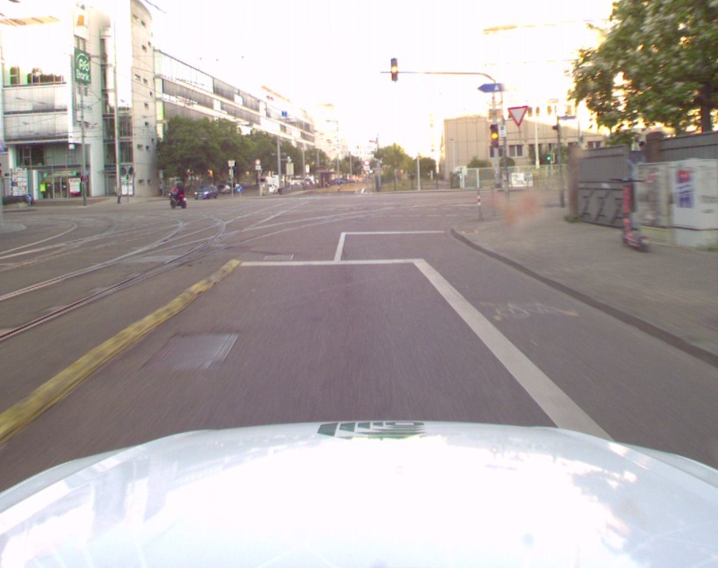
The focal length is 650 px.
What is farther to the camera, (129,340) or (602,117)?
(602,117)

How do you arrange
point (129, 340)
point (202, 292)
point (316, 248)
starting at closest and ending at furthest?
point (129, 340) → point (202, 292) → point (316, 248)

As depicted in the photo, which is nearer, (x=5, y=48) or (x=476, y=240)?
(x=476, y=240)

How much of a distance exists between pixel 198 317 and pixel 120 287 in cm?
322

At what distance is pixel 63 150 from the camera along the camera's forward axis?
251 ft

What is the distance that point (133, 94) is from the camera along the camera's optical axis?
252 feet

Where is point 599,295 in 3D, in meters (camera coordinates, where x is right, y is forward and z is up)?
(2.89, 7.93, -0.09)

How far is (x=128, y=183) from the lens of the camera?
6995 centimetres

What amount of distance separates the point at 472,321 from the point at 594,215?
9688 mm

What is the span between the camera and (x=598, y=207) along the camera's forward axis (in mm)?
15170

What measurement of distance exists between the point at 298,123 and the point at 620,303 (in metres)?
38.1

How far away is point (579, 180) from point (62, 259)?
12.5m

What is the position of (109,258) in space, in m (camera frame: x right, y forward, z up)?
(-5.47, 14.37, 0.62)

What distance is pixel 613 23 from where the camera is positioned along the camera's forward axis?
1900cm

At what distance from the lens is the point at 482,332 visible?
661 centimetres

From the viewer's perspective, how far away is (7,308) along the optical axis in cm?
867

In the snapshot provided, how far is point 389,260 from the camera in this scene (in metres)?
12.3

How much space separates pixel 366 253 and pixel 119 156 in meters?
72.6

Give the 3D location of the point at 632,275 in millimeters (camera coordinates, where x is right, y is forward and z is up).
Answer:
(3697, 8858, 154)

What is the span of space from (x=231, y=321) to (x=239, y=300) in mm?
1238

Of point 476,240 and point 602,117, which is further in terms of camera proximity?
point 602,117

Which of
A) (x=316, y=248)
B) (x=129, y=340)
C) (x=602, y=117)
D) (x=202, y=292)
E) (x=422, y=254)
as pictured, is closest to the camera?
(x=129, y=340)

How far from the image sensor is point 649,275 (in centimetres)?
876
